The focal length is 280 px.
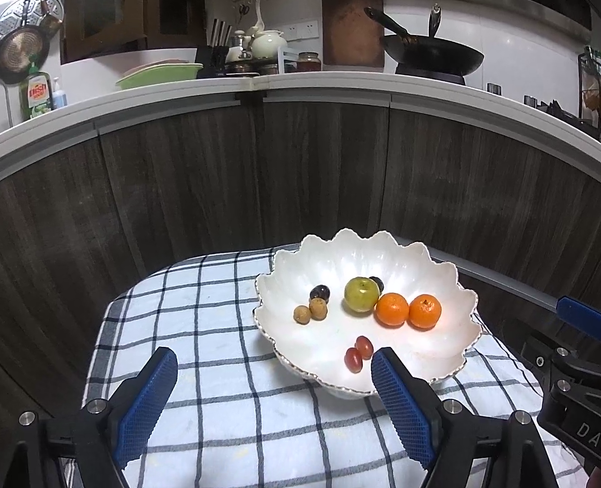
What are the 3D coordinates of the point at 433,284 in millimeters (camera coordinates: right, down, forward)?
(197, 55, 372)

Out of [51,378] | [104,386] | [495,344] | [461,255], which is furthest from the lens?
[461,255]

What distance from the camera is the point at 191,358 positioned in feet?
0.980

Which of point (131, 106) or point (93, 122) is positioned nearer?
point (93, 122)

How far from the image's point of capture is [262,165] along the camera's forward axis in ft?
2.597

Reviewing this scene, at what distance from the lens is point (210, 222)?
70.5 cm

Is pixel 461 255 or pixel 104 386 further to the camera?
pixel 461 255

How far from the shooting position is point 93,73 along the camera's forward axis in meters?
0.653

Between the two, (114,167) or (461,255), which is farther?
(461,255)

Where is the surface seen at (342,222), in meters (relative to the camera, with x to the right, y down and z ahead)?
(0.113, -0.059, 0.733)

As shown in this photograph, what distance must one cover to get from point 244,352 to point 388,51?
0.882 m

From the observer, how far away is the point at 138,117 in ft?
1.455

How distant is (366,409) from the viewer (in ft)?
0.822

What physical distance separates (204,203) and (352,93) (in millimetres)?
452

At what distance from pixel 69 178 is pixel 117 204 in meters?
0.122

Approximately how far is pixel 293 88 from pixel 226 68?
0.684m

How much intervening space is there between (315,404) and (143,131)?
0.565 meters

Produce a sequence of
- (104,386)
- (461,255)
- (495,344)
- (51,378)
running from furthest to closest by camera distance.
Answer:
(461,255)
(51,378)
(495,344)
(104,386)

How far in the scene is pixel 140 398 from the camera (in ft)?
0.216

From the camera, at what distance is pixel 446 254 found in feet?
1.985

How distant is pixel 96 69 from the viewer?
25.87 inches

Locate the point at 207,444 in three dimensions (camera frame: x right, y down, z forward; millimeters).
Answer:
(-87, 195, 207)

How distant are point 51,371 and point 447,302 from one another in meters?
0.752
